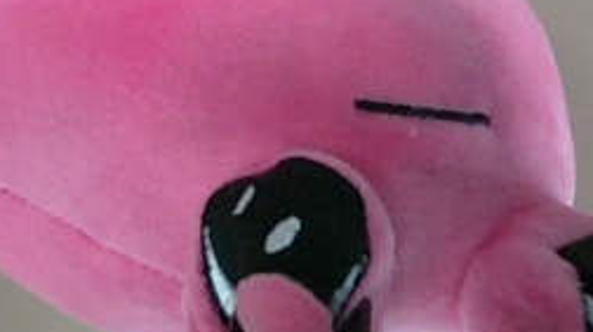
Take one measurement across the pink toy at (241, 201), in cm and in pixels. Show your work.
True span ≈ 12.3 cm
Opposite edges: (43, 296), (549, 54)
Apparent span = sqrt((549 - 43)^2 + (296 - 54)^2) = 561 px
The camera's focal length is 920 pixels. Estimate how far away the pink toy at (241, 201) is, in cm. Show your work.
Depth = focal length * true span / apparent span = 920 * 12.3 / 561 = 20.2 cm
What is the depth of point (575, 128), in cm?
73.1
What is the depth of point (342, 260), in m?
0.151
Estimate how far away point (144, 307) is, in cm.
18.8
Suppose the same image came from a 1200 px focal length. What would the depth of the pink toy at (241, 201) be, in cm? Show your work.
Depth = focal length * true span / apparent span = 1200 * 12.3 / 561 = 26.3 cm
